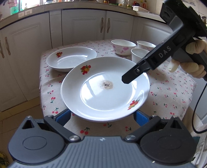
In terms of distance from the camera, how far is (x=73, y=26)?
1.949ft

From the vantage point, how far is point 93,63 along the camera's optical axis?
0.778 feet

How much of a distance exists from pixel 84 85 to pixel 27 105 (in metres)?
0.871

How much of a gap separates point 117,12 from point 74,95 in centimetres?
87.7

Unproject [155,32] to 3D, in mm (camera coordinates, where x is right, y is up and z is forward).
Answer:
(501, 512, 699)

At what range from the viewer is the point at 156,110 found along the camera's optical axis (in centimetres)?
19.1

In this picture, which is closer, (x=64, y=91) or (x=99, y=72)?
(x=64, y=91)

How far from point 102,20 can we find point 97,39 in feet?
0.602

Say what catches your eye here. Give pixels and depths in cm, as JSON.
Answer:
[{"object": "stained plate", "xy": [105, 89], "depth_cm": 20.5}, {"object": "cabinets", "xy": [84, 25], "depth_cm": 63.3}]

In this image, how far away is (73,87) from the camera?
19.5 cm

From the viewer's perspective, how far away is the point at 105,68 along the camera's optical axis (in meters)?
0.241

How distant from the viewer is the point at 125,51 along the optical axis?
0.365m

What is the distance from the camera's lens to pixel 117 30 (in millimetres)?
817

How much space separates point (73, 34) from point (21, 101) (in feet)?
2.474

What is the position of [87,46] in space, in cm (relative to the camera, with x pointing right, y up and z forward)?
(-8.3, 21.8, 47.7)

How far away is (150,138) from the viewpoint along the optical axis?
0.055 m

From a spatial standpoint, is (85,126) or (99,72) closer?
(85,126)

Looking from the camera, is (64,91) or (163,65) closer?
(64,91)
